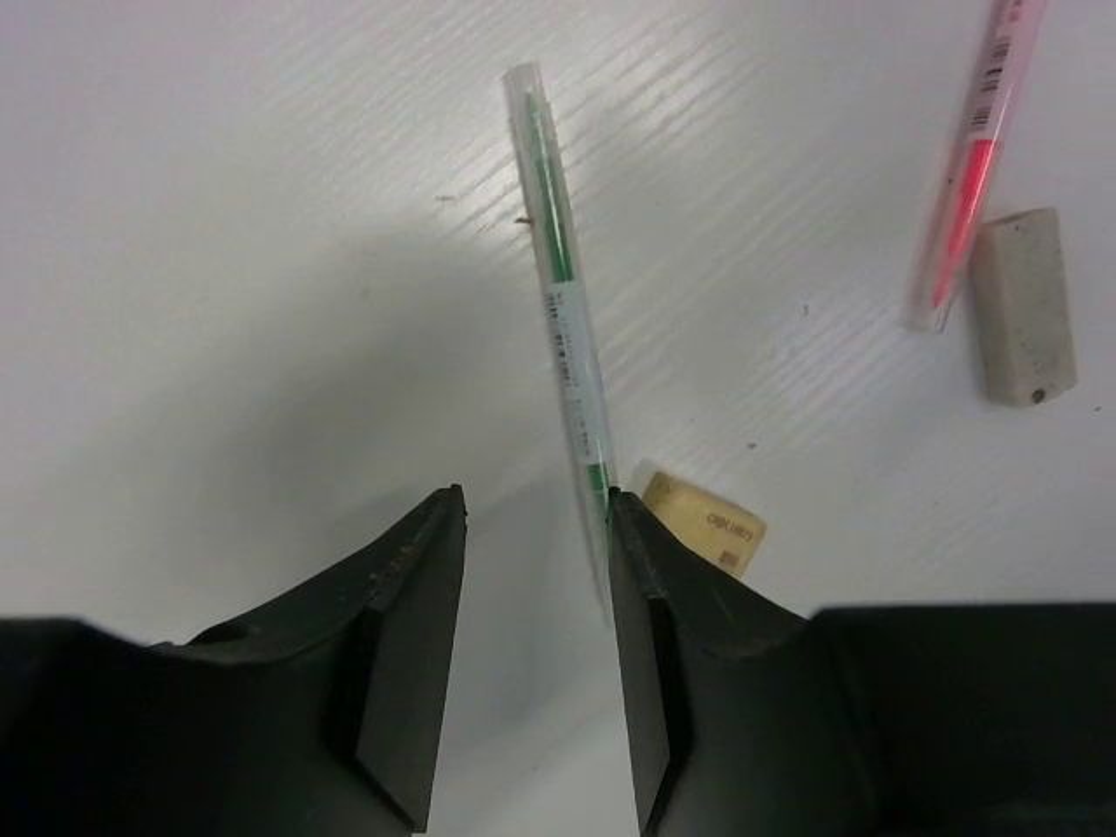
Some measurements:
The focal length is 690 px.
If the gripper is at the image centre, which way, right or left, must it move in the image to reach the grey eraser?
A. right B. left
Answer: A
If the small yellow block near <707, 523> and the grey eraser traded places in a tray, with the grey eraser moving to where the small yellow block near <707, 523> is, which way in the image would the grey eraser move, left or right?
A. left B. right
Answer: A
